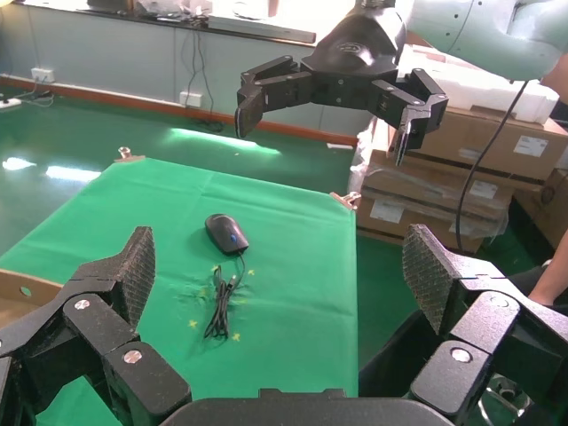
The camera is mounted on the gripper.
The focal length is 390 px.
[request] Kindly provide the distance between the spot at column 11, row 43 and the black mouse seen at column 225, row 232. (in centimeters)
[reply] 342.7 centimeters
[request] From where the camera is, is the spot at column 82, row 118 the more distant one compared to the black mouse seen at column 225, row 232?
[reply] Yep
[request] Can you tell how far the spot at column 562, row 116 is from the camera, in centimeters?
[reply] 223.4 centimeters
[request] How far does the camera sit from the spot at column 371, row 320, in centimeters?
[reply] 161.2 centimeters
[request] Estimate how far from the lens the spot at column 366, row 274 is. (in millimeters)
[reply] 1834 millimeters
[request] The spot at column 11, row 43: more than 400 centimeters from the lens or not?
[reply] Nope
